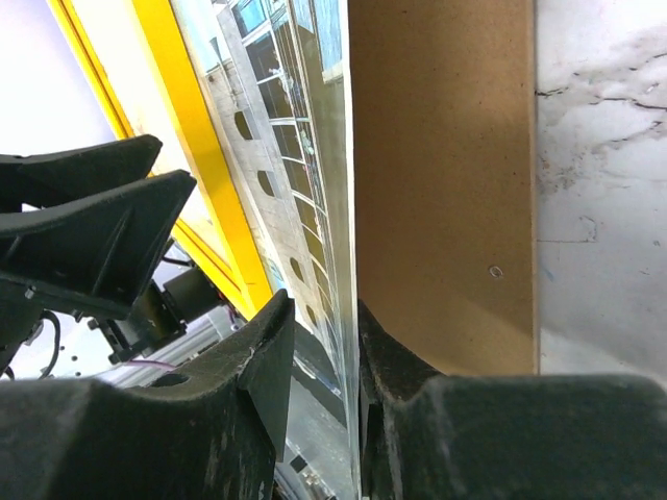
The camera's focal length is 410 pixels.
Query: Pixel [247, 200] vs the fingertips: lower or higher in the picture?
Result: higher
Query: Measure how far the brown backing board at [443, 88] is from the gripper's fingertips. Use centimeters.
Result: 8 centimetres
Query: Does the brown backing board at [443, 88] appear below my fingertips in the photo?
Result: no
